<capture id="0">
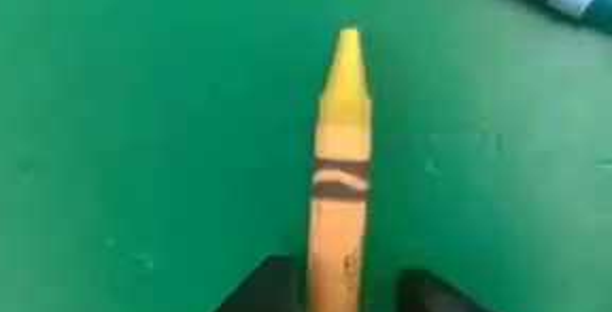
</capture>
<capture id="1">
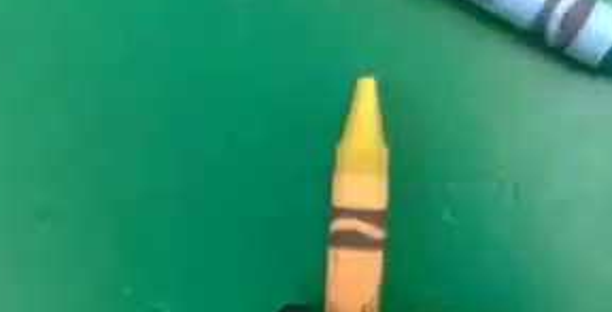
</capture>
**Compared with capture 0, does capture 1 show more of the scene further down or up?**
Up.

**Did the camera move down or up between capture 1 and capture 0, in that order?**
Down.

